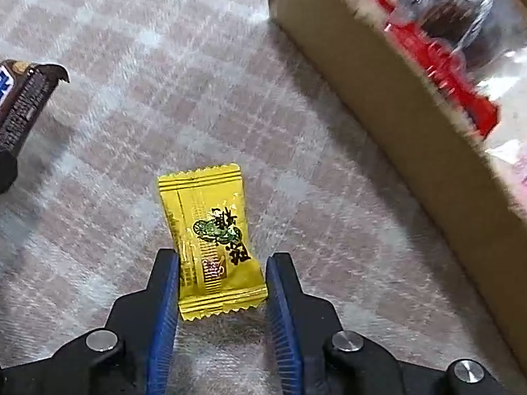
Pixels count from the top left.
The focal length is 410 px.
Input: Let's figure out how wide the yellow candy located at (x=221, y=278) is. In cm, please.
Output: 2.2 cm
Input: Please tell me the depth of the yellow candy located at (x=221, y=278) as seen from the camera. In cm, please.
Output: 11.9 cm
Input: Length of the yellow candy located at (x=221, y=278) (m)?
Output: 0.045 m
